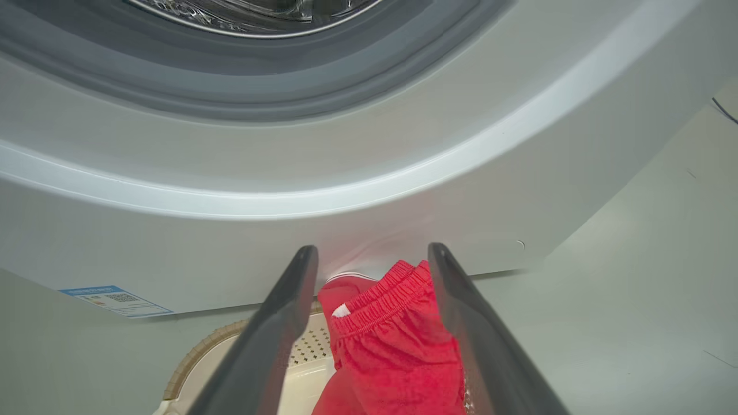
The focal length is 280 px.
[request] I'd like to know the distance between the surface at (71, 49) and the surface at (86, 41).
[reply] 0.4 inches.
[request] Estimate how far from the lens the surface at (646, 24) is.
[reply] 5.5 inches.
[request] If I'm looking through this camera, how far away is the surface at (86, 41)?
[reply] 6.0 inches.
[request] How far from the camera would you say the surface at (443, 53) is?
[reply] 6.7 inches.
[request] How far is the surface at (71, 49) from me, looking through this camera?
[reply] 6.0 inches.
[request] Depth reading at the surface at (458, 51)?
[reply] 6.7 inches.
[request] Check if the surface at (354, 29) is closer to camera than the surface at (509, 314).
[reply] Yes.
